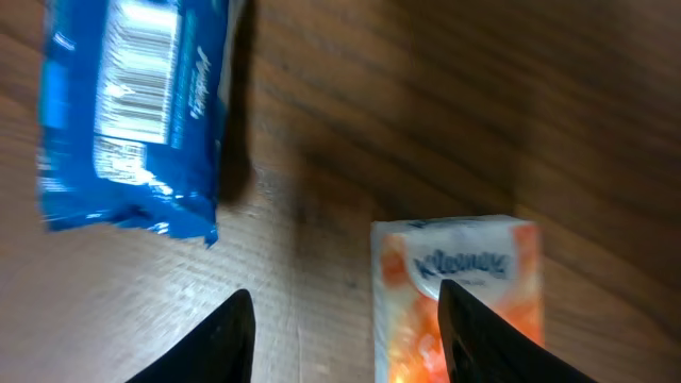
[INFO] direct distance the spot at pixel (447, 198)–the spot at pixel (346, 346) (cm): 7.1
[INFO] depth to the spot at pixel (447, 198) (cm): 13.5
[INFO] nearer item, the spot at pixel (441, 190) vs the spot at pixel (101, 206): spot at pixel (101, 206)
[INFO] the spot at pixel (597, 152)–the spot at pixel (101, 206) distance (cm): 18.1
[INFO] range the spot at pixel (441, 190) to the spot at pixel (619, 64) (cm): 8.9
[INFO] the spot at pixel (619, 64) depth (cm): 13.7
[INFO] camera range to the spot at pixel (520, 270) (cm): 11.7
